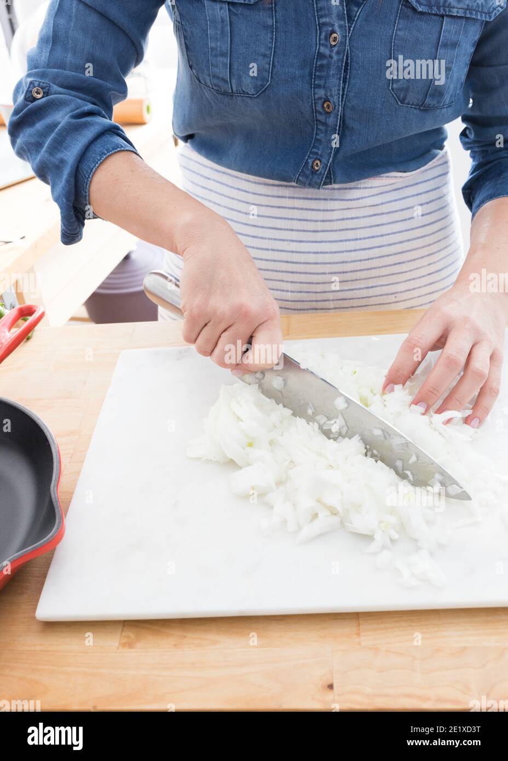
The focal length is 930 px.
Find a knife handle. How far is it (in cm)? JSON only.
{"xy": [166, 292], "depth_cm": 85.0}
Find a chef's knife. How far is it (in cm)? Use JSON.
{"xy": [326, 407], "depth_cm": 74.3}
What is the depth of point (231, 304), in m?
0.728
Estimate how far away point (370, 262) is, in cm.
89.7
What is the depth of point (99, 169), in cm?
77.6
